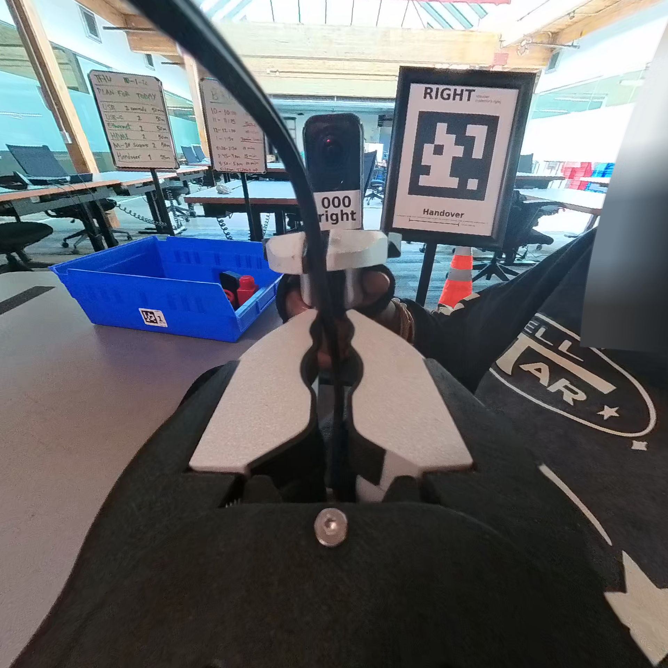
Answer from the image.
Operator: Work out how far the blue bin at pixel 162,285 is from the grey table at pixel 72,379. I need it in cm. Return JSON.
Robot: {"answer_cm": 16.3}
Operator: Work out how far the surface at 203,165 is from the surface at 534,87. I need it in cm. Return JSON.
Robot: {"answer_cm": 582.0}
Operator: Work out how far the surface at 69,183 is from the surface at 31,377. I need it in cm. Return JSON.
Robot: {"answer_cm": 268.7}
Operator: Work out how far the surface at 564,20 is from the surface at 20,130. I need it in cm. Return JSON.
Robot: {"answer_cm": 845.6}
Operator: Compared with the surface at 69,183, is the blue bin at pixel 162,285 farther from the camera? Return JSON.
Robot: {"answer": false}
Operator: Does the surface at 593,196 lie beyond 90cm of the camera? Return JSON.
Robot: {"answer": true}
